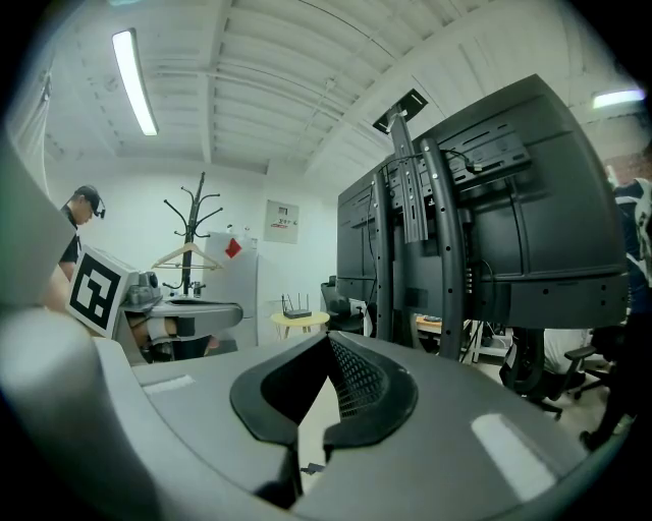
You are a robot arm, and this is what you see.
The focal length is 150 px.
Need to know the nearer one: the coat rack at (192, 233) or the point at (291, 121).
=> the coat rack at (192, 233)
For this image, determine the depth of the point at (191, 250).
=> approx. 72.4 cm
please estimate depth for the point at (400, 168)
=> approx. 45.0 cm
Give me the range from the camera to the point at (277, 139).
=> approx. 175.4 cm
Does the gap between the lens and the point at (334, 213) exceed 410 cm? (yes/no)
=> no
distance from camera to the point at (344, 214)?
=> approx. 93.4 cm
